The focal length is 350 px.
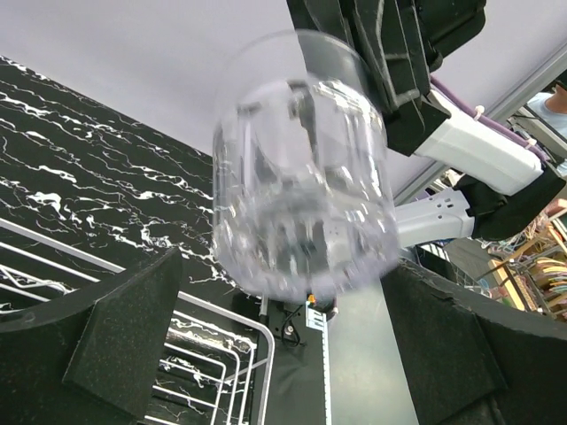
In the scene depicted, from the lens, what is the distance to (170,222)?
572 millimetres

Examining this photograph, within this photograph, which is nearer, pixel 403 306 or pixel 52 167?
pixel 403 306

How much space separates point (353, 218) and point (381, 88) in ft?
0.234

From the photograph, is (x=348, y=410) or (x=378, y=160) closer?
(x=378, y=160)

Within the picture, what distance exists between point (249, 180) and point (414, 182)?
80.3 cm

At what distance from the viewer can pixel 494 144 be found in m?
0.381

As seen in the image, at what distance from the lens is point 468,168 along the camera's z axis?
0.402 metres

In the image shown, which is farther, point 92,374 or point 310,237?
point 310,237

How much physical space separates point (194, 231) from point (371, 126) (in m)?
0.500

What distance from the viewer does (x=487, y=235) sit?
0.482m

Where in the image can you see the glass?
(301, 168)

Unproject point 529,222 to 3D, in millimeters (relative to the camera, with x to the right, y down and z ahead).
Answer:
(330, 9, 461)

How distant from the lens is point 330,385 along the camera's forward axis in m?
0.537

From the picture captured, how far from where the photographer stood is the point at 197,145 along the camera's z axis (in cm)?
72.7

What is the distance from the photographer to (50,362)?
0.219ft

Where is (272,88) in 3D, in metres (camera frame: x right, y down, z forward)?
(-0.005, -0.047, 0.129)

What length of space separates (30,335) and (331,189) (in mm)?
80

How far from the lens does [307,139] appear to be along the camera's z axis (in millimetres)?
114
